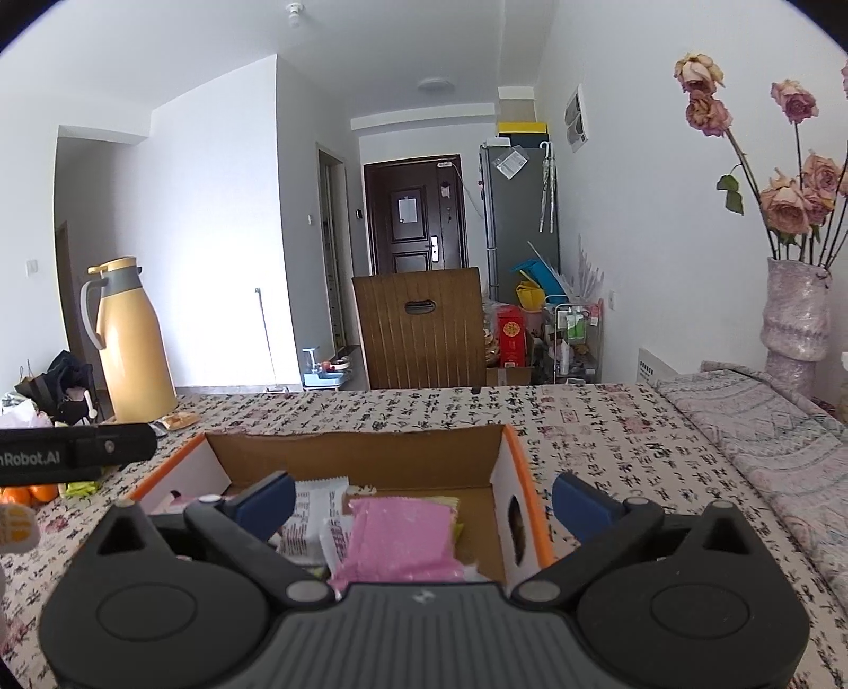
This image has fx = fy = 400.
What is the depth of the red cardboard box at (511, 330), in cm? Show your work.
Physical size ≈ 29.2 cm
Edge pixels: (510, 305), (513, 366)
Size in the image = √((513 − 510)² + (366 − 305)²) = 61 px
Distance = focal length × physical size / size in the image = 400 × 29.2 / 61 = 191.5 cm
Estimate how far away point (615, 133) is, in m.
1.27
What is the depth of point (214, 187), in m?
2.38
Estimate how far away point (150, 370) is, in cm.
58.5
